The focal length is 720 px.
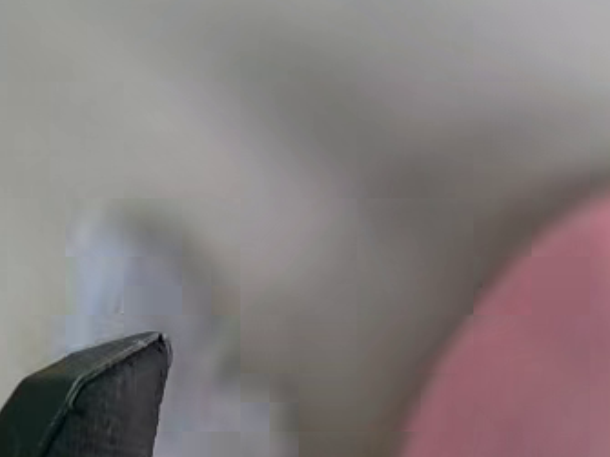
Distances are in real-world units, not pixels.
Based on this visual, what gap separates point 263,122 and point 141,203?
37 mm

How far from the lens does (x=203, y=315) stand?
0.529 ft

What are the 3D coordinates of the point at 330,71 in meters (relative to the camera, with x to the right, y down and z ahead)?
(0.007, -0.041, 0.194)

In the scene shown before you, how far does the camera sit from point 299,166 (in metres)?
0.182

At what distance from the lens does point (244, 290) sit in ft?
0.544

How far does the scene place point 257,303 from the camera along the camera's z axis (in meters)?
0.165

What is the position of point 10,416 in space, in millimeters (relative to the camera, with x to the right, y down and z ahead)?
(-29, 18, 70)

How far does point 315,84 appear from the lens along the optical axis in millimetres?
192

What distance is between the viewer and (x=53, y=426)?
68 mm

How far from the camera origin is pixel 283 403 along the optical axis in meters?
0.153

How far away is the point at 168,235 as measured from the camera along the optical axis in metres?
0.169

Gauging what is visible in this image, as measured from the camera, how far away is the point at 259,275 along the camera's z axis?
0.168 m

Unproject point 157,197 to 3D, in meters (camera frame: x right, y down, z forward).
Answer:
(-0.034, -0.007, 0.172)

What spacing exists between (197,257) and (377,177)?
5.0 centimetres
